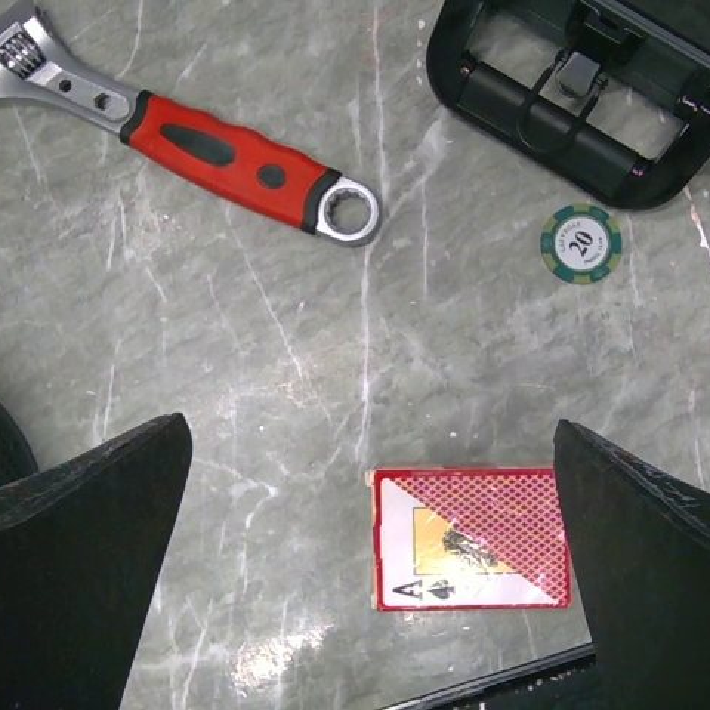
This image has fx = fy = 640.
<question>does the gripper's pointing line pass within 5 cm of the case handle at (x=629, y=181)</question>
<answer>No.</answer>
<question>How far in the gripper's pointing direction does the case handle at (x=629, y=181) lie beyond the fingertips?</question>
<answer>0.174 m.</answer>
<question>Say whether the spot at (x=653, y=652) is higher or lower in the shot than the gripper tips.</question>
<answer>Lower.</answer>
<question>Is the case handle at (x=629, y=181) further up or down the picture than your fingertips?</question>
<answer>Up.</answer>
